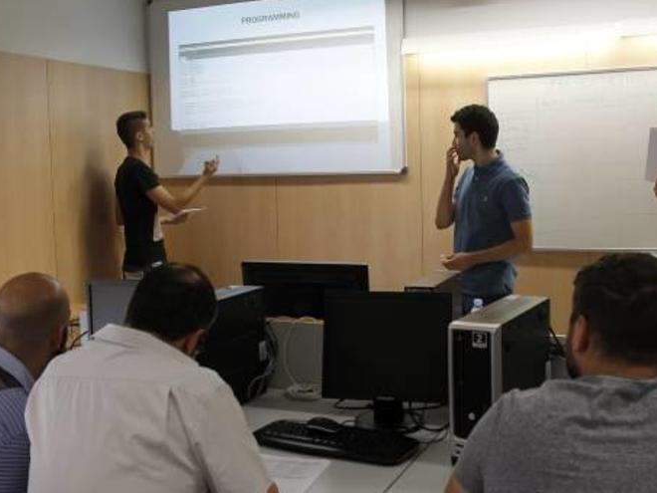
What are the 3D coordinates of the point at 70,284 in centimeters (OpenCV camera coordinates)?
(-153, 22, 504)

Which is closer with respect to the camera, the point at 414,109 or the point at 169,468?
the point at 169,468

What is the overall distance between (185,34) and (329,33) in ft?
3.42

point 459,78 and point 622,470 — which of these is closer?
point 622,470

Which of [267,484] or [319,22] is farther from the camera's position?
[319,22]

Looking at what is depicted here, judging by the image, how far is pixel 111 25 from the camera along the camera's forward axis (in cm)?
538

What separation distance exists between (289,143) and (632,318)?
13.5 ft

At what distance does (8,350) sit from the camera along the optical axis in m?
2.10

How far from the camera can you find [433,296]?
2445 mm

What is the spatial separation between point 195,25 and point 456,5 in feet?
5.77

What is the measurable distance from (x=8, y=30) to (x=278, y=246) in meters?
1.98

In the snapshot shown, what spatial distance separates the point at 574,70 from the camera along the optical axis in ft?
14.5

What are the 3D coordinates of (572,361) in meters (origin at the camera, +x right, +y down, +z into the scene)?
(0.41, 0.19, 1.38)

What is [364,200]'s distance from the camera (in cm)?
511

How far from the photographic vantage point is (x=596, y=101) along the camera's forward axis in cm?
439

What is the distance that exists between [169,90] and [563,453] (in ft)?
15.7

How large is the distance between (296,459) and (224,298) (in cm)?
67

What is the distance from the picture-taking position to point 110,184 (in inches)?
209

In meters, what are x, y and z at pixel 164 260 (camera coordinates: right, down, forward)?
(-0.98, 0.08, 5.08)

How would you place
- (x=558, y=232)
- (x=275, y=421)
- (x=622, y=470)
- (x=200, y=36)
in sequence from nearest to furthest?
(x=622, y=470)
(x=275, y=421)
(x=558, y=232)
(x=200, y=36)

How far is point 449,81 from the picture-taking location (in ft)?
15.7

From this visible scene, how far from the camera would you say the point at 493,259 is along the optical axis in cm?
363

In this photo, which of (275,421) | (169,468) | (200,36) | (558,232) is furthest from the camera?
(200,36)
